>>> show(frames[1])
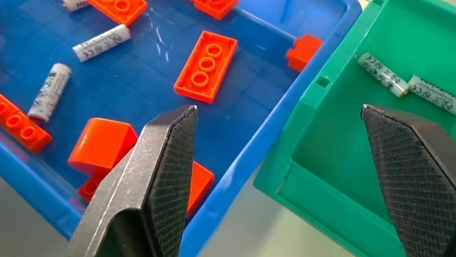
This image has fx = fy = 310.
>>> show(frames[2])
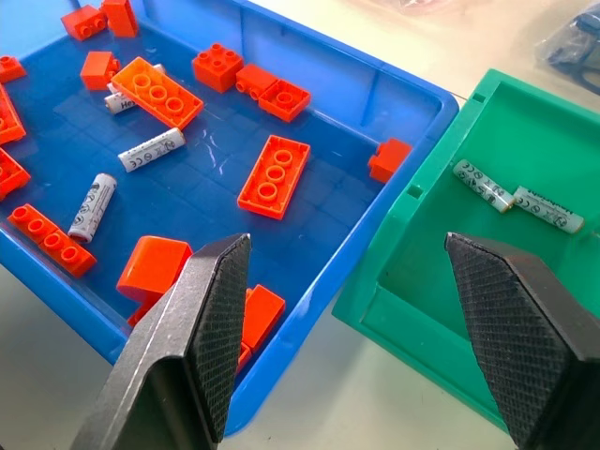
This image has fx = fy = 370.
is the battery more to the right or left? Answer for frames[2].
left

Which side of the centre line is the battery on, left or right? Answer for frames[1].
left

